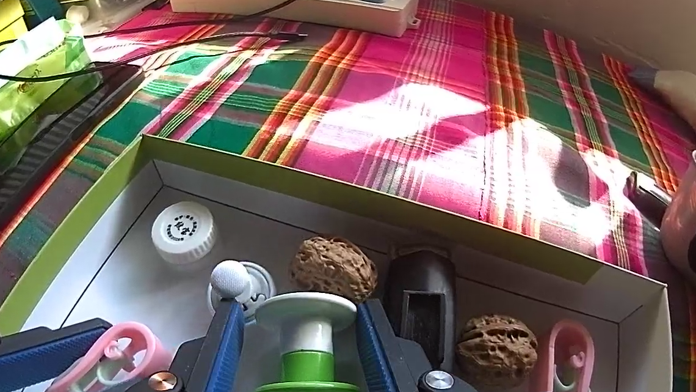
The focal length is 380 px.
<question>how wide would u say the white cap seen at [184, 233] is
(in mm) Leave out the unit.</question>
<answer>27</answer>
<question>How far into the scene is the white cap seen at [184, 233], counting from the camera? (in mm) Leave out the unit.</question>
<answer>145</answer>
